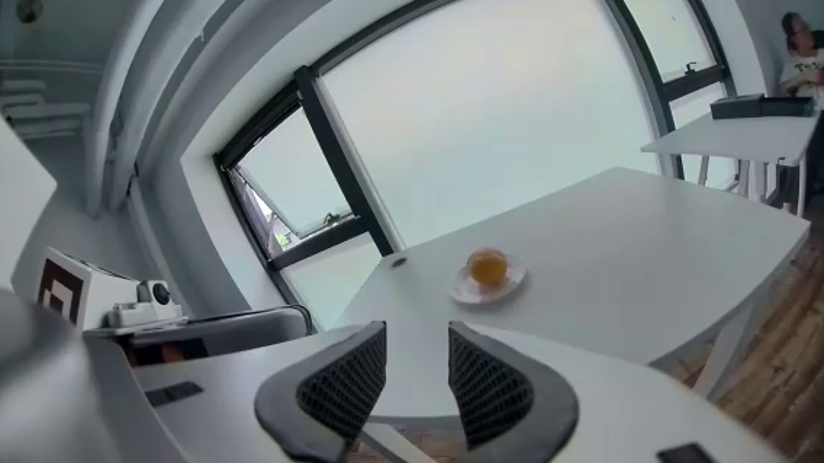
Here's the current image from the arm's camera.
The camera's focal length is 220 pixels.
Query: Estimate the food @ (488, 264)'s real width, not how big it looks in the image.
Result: 6.4cm.
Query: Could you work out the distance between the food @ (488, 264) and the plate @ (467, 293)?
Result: 7.3cm.
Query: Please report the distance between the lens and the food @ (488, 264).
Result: 35.2cm.
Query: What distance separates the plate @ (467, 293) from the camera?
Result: 38.2cm.
